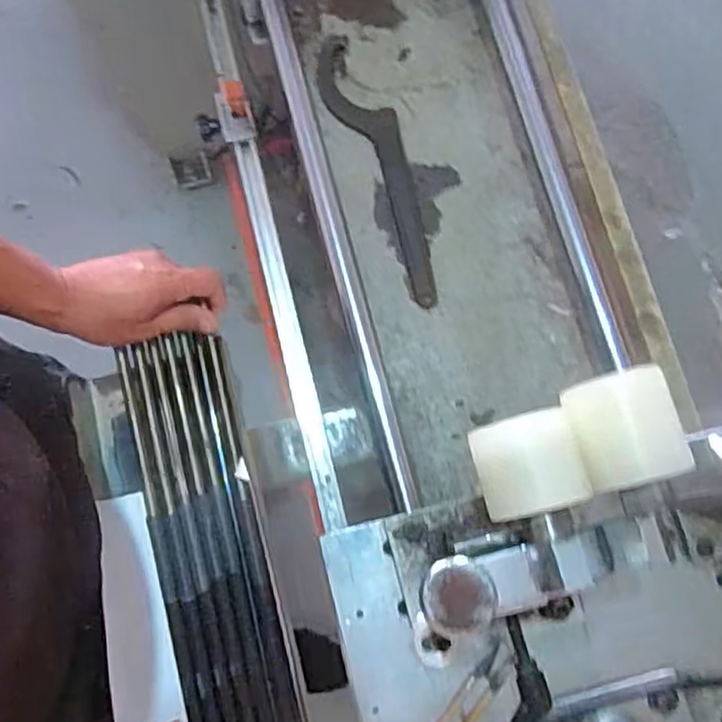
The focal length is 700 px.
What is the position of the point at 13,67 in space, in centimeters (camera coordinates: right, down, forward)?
(-78.0, -66.0, 157.0)

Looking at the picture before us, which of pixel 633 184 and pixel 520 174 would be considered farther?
pixel 633 184

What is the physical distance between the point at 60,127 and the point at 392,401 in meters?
1.220

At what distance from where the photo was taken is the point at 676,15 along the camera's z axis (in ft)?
5.217

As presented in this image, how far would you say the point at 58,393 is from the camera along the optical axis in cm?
57.1

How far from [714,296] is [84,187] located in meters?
1.352

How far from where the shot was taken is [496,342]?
717 mm

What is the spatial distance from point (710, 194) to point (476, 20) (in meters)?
0.943

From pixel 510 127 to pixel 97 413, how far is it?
51.8cm

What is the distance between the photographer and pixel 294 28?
0.790 m

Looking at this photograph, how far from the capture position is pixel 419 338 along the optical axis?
28.23 inches

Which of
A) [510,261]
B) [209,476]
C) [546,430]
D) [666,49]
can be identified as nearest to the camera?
[546,430]

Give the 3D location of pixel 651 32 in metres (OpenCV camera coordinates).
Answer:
(0.658, -0.745, 1.585)

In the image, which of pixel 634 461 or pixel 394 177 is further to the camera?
pixel 394 177

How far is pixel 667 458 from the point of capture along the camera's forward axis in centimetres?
44.3

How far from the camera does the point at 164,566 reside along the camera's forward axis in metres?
0.576

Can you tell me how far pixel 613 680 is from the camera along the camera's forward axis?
1.863 feet

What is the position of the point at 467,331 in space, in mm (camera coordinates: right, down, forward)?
(109, -31, 718)

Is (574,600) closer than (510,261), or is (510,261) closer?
(574,600)

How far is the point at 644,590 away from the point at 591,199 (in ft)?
1.328

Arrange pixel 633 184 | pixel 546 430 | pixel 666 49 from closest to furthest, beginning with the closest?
1. pixel 546 430
2. pixel 633 184
3. pixel 666 49

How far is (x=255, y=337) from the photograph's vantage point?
143.6 centimetres

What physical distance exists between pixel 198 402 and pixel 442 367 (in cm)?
25.4
